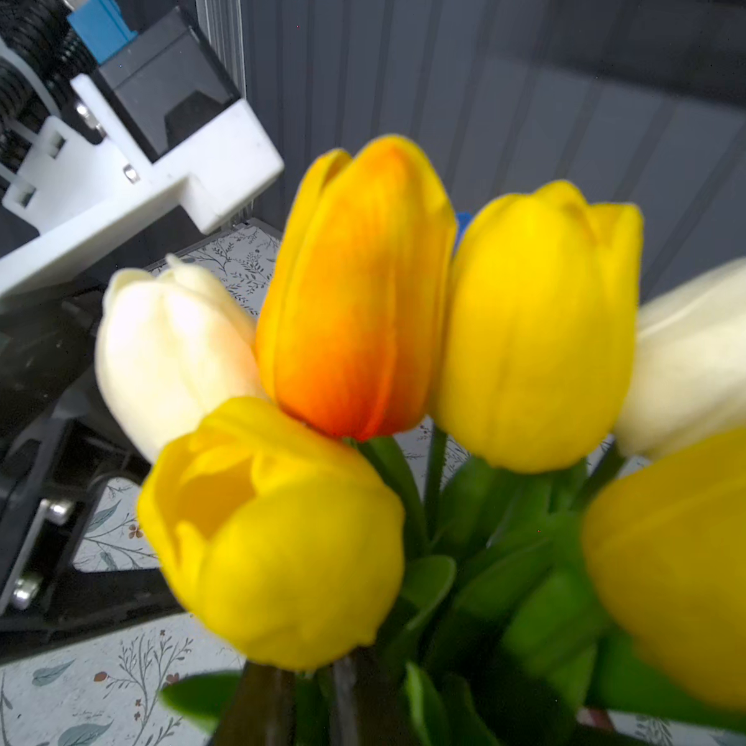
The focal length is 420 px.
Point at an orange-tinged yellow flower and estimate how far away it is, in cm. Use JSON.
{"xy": [347, 348], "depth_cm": 6.7}
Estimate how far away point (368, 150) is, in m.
0.06
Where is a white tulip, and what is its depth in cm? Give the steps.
Location: (177, 363)
Edges: (99, 388), (239, 305)
Apparent size = sqrt((239 - 99)^2 + (388 - 305)^2) = 163 px
True size ≈ 3.0 cm
Distance from the camera = focal length * true size / apparent size = 420 * 3.0 / 163 = 7.7 cm
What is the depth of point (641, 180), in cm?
37.0
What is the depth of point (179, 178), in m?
0.11
